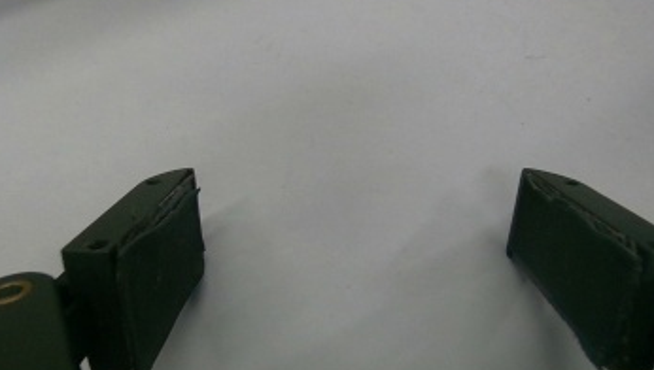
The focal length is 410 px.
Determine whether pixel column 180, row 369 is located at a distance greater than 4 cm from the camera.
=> yep
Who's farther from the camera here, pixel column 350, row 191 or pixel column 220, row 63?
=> pixel column 220, row 63
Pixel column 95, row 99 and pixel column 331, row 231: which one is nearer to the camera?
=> pixel column 331, row 231
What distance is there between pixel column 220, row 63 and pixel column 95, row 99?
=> roughly 4 cm
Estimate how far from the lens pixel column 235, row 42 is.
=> roughly 14 cm
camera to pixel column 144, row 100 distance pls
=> roughly 13 cm
